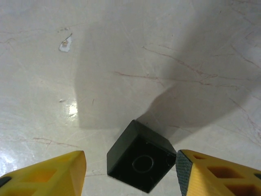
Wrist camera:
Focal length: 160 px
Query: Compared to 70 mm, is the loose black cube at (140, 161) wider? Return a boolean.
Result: False
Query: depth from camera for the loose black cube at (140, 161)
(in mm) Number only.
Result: 96
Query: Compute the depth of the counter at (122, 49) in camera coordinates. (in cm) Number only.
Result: 9.2
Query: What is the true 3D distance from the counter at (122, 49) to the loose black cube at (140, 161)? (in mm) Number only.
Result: 67
